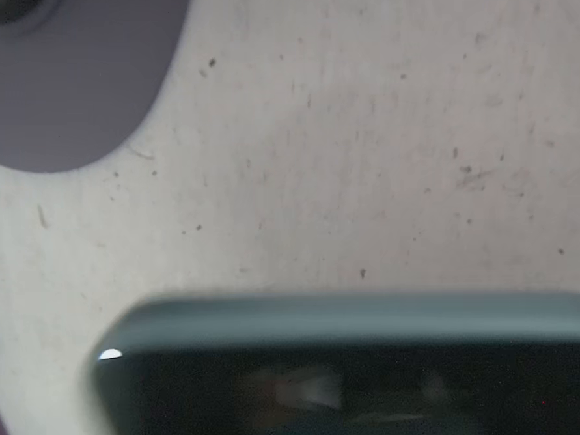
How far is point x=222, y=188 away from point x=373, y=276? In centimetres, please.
4

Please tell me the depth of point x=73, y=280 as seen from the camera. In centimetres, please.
12

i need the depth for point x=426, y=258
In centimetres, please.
10

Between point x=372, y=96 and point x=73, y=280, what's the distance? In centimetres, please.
8

